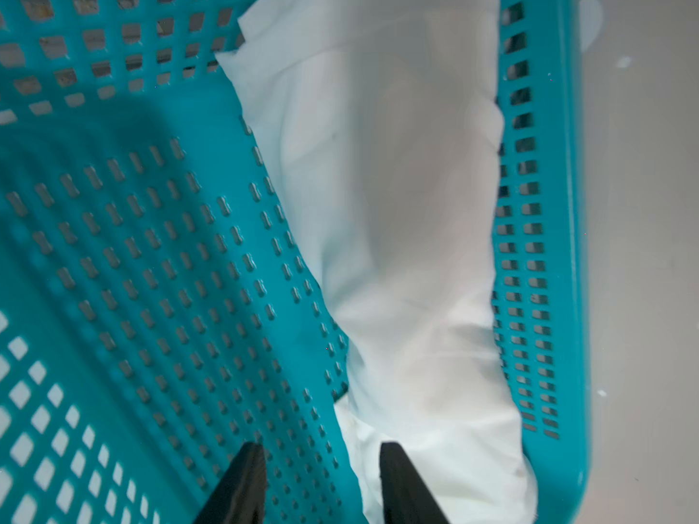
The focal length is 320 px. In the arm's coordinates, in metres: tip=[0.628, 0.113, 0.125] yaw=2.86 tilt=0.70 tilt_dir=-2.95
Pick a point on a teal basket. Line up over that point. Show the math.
Teal basket: pixel (105, 332)
Where the gripper would land: (219, 350)
Error right in the picture ≈ -0.047 m
Error up in the picture ≈ 0.020 m
Picture right, in the arm's axes = (cos(yaw), sin(yaw)) = (cos(2.86), sin(2.86)) = (-0.961, 0.278)
Picture up, in the arm's axes = (-sin(yaw), cos(yaw)) = (-0.278, -0.961)
Move = error right × picture right + error up × picture up = -0.047 × (-0.961, 0.278) + 0.020 × (-0.278, -0.961) = (0.040, -0.032) m
Goal = tip + move = (0.628, 0.113) + (0.040, -0.032) = (0.668, 0.081) m
Distance to move = √(0.040² + (-0.032)²) = 0.051 m
Already lined up (within 0.02 m)? 0.051 ≥ 0.02, so no
